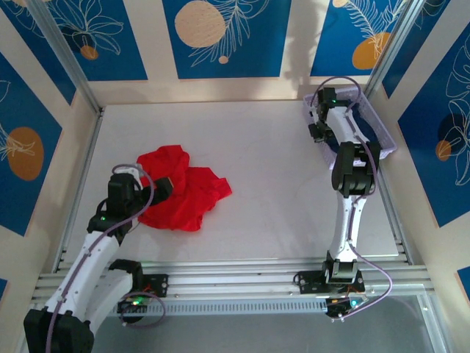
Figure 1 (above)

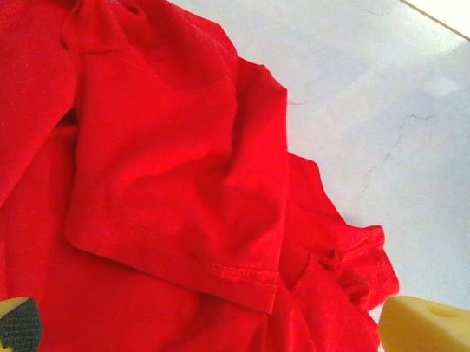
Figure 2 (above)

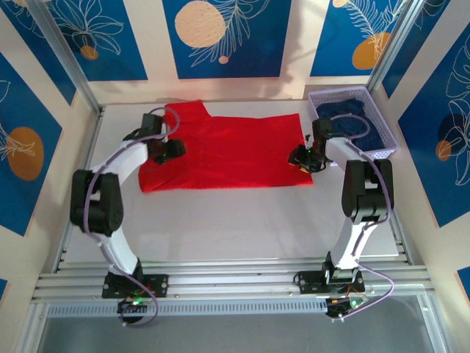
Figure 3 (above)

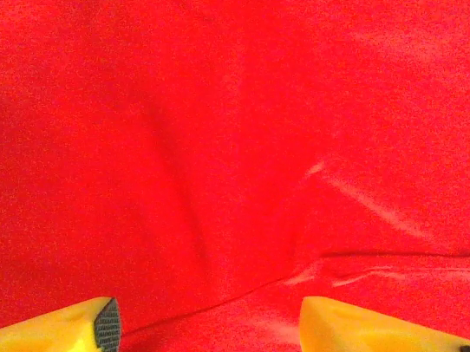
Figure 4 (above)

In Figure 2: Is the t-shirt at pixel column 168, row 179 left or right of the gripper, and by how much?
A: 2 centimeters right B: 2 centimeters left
B
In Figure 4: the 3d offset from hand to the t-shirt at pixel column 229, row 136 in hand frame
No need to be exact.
1 centimeter right, then 2 centimeters up, then 11 centimeters forward
